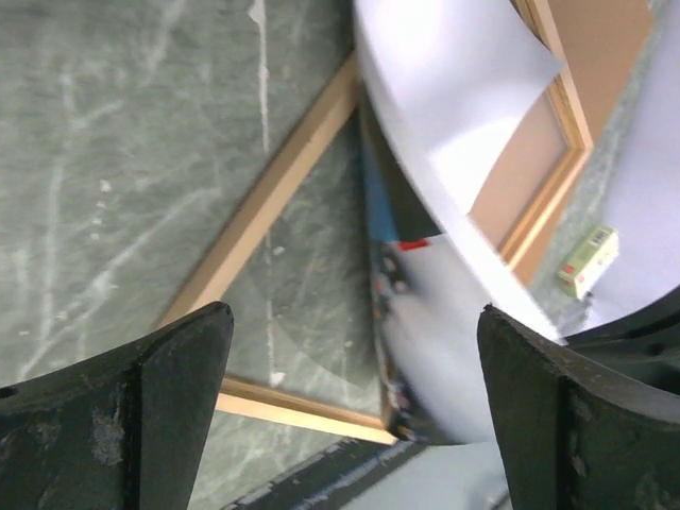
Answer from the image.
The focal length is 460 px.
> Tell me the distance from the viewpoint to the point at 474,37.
15 inches
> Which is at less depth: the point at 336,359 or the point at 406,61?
The point at 406,61
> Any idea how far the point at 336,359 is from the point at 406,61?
11 inches
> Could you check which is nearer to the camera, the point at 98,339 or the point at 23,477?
The point at 23,477
